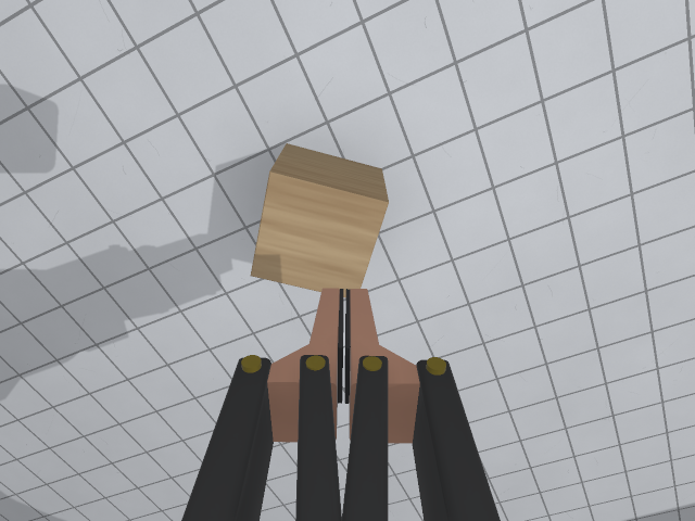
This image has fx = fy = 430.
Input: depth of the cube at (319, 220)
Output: 177mm
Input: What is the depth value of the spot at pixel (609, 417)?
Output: 294mm
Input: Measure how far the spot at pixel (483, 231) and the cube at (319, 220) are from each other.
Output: 100mm
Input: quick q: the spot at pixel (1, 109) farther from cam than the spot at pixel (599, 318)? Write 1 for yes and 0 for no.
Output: 0
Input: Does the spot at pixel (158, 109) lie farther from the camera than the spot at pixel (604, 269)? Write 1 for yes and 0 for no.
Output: 0
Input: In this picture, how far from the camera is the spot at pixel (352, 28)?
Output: 187mm
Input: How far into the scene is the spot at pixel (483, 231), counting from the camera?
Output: 231mm
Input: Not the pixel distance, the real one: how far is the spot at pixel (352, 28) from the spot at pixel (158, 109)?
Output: 97mm
